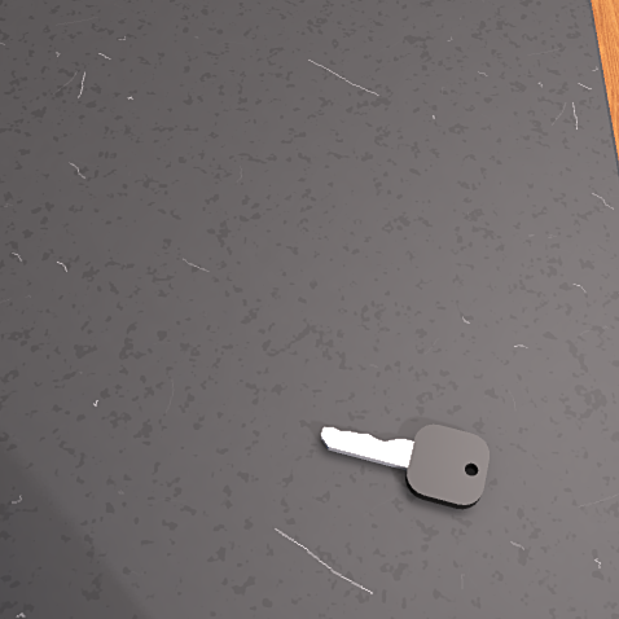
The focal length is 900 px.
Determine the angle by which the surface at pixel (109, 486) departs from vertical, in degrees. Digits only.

90

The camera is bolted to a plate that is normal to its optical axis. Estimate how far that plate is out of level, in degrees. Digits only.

31

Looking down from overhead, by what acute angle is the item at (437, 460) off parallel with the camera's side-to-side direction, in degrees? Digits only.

16

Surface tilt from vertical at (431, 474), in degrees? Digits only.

90

